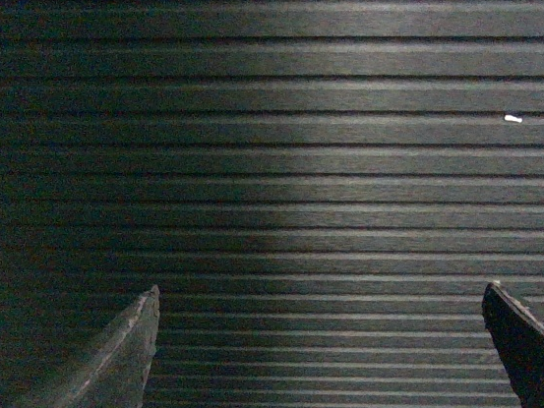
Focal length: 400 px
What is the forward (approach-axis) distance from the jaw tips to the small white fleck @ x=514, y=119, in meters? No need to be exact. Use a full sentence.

Along where the gripper points, the separation between its tips and the small white fleck @ x=514, y=119 is 0.19 meters.

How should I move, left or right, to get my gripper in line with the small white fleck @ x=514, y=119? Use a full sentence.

Measured against the claw, the small white fleck @ x=514, y=119 lies right.

